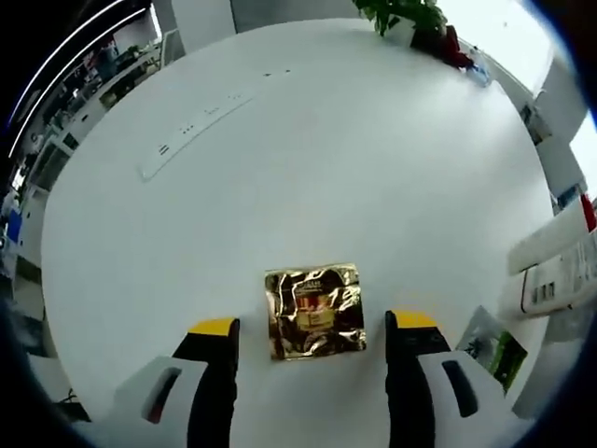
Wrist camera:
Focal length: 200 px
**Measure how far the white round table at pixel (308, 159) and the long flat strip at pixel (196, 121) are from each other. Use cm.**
17.0 centimeters

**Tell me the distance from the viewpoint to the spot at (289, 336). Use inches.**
4.5 inches

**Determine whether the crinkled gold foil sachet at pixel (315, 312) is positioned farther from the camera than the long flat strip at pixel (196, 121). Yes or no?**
No

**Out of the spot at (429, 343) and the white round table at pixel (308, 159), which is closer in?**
The spot at (429, 343)

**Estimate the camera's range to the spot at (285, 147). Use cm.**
17.9 centimeters

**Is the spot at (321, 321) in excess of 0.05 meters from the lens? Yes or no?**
Yes

